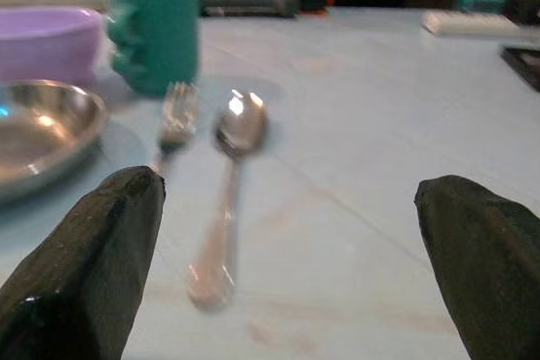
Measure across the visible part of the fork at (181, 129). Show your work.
Real size ≈ 2.7 cm
Opposite edges: (161, 126), (194, 132)
Size in the image = sqrt((194 - 161)^2 + (132 - 126)^2) = 34 px
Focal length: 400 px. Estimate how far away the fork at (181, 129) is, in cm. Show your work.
Depth = focal length * real size / size in the image = 400 * 2.7 / 34 = 31.8 cm
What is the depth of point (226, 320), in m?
0.17
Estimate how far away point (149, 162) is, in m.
0.27
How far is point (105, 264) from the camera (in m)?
0.07
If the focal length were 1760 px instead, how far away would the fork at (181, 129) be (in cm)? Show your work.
Depth = focal length * real size / size in the image = 1760 * 2.7 / 34 = 139.8 cm
